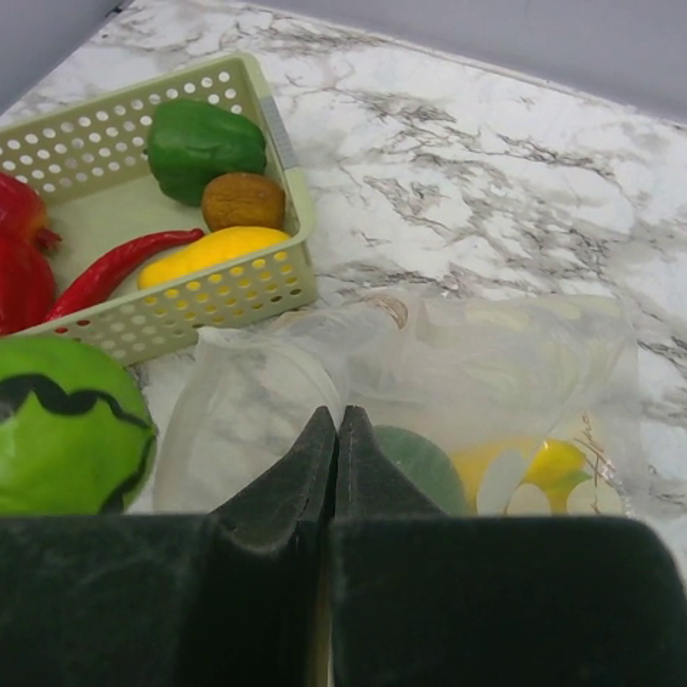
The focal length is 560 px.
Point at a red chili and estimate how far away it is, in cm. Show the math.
Location: (119, 265)
Endpoints: (47, 314), (175, 230)
Apparent size = √((175 - 47)² + (314 - 230)²) = 153 px
Actual size ≈ 11.6 cm
Depth = focal length × actual size / apparent size = 560 × 11.6 / 153 = 42.5 cm
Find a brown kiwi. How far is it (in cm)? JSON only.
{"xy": [244, 201], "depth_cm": 42.3}
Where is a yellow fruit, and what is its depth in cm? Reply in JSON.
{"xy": [212, 255], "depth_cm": 38.5}
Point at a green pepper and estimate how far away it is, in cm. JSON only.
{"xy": [205, 143], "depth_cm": 43.1}
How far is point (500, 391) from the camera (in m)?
0.371
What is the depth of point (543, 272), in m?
0.417
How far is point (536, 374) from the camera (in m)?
0.369
